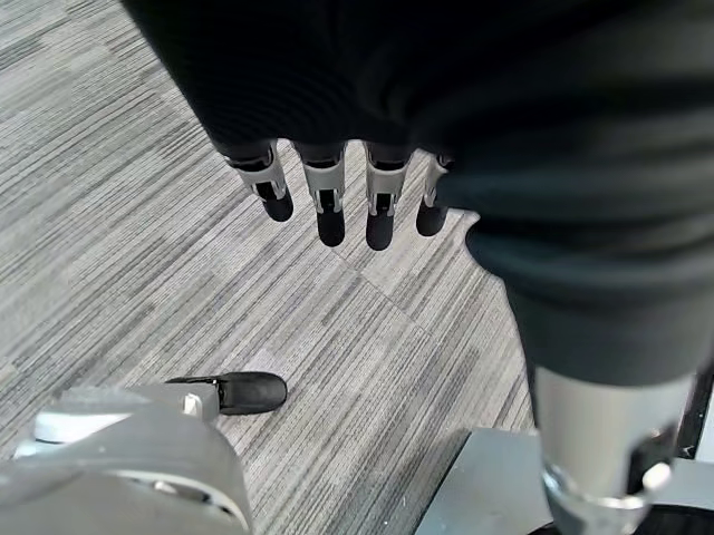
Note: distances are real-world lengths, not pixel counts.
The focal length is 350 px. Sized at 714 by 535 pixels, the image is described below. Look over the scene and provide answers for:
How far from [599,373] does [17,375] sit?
669 millimetres

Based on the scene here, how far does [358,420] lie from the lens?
602 millimetres

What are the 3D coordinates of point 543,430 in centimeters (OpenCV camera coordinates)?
(4.2, 3.3, 8.2)

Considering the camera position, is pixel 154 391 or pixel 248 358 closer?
pixel 154 391

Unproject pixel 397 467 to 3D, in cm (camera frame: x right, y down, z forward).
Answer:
(5.8, 31.3, 61.0)

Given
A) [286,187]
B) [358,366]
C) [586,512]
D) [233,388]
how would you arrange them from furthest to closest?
[358,366]
[233,388]
[286,187]
[586,512]

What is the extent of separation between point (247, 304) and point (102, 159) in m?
0.32

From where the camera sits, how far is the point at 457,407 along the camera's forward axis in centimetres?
66.5

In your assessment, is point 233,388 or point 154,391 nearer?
point 154,391

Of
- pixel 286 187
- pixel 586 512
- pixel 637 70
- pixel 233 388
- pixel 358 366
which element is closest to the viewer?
pixel 637 70

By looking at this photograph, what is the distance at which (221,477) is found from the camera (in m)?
0.19

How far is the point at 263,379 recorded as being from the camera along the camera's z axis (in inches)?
20.90

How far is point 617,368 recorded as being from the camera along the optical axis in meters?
0.06

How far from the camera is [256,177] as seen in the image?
13.8cm

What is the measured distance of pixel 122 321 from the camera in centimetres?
52.3

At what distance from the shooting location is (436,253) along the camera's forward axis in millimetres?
708

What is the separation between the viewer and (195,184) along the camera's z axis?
1.930 feet

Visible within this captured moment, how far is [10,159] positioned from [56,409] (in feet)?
1.67

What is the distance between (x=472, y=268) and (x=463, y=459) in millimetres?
368

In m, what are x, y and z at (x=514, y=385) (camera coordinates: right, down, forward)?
(0.308, 0.199, 0.716)

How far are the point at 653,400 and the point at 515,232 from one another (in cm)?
3.8

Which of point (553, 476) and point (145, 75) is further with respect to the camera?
point (145, 75)

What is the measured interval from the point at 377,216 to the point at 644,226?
0.435 feet
